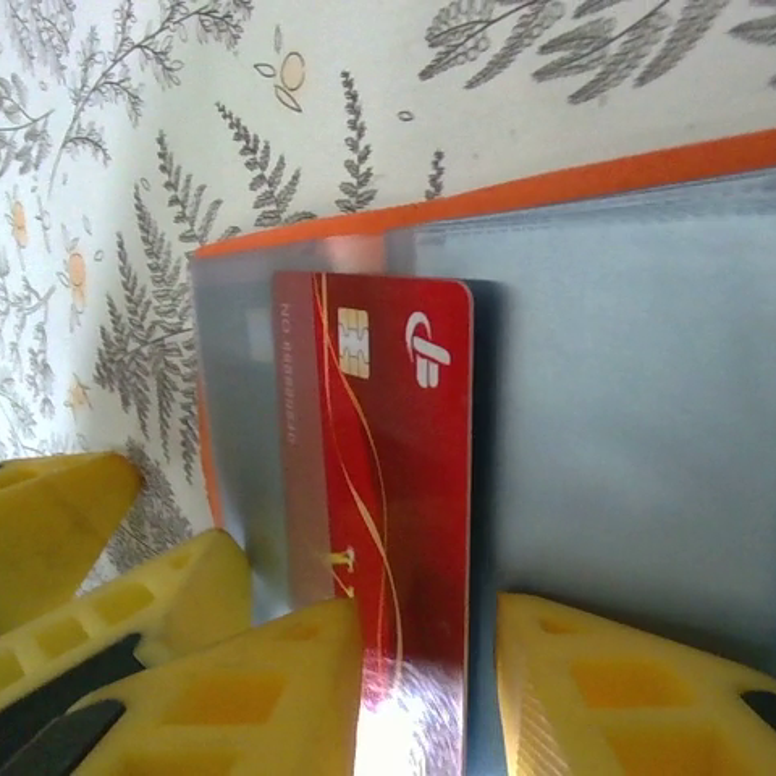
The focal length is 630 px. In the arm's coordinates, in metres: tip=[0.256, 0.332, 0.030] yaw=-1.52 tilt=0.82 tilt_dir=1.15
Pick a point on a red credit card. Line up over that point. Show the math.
Red credit card: at (388, 438)
Spot straight below the gripper: (456, 615)
Error right in the image ≈ -0.014 m
Error up in the image ≈ 0.027 m
Image right, in the arm's axes = (cos(yaw), sin(yaw)) = (cos(-1.52), sin(-1.52)) = (0.051, -0.999)
Image up, in the arm's axes = (-sin(yaw), cos(yaw)) = (0.999, 0.051)
Move = error right × image right + error up × image up = -0.014 × (0.051, -0.999) + 0.027 × (0.999, 0.051) = (0.026, 0.015) m
New position = tip + move = (0.256, 0.332) + (0.026, 0.015) = (0.282, 0.347) m
Length of the move = √(0.026² + 0.015²) = 0.030 m
Lined up to begin with (within 0.02 m)? 0.030 ≥ 0.02, so no
